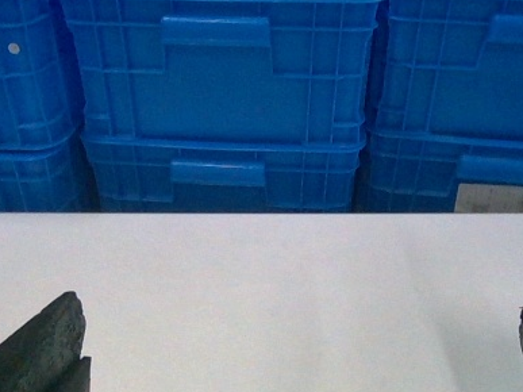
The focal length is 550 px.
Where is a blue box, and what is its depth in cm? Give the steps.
Position in the image: (258, 66)
Opposite edges: (74, 37), (369, 41)
Apparent size = √((369 - 74)² + (41 - 37)²) = 295 px
Physical size ≈ 29.1 cm
Distance = focal length × physical size / apparent size = 550 × 29.1 / 295 = 54.3 cm
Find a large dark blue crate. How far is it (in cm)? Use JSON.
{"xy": [499, 66], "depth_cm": 56.9}
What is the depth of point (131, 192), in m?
0.635
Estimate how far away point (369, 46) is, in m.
0.562
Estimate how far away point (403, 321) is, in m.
0.442
